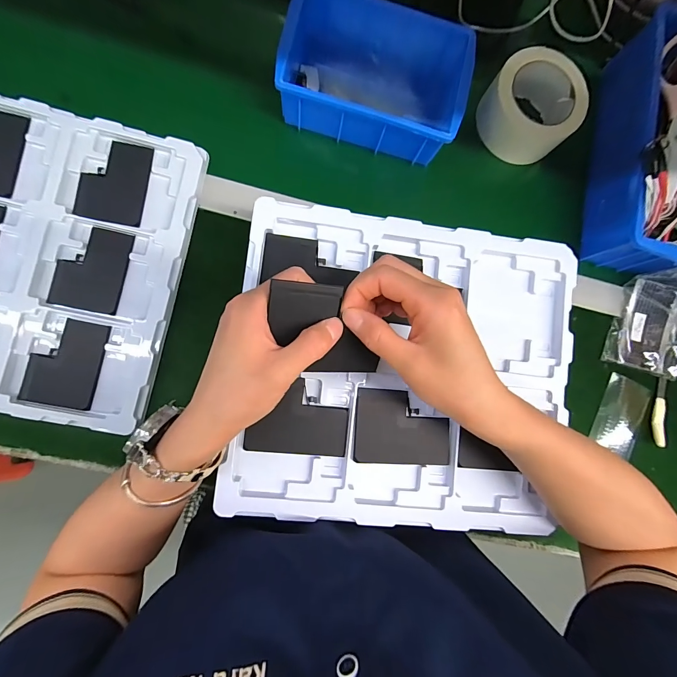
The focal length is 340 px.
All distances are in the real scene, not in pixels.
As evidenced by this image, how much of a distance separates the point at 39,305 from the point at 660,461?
0.73 m

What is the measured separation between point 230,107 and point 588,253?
1.876ft

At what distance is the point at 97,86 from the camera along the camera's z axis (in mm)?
449

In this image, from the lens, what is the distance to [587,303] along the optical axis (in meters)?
0.45

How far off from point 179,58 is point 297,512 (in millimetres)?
617

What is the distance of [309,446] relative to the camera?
1.009 ft

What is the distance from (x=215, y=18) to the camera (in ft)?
1.55

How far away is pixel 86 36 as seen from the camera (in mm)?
418

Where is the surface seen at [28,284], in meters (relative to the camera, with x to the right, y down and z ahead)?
(-0.321, -0.056, 0.350)

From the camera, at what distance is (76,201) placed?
36.4 cm

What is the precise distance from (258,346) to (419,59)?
420 mm

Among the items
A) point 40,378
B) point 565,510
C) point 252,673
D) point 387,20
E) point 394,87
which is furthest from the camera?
point 394,87

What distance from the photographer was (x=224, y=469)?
287mm

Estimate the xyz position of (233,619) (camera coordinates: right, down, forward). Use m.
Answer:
(-0.063, 0.168, 0.202)

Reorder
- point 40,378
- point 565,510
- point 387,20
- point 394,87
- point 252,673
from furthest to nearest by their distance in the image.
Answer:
point 394,87, point 387,20, point 40,378, point 565,510, point 252,673

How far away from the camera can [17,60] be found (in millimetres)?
394

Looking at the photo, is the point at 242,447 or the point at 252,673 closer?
the point at 252,673

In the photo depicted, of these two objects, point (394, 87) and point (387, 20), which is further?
point (394, 87)

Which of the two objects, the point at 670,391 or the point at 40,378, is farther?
the point at 670,391

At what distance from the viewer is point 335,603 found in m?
0.21

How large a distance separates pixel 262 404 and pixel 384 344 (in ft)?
0.29

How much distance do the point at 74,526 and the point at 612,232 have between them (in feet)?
1.99

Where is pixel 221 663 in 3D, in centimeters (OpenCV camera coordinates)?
(-6.2, 17.4, 18.1)
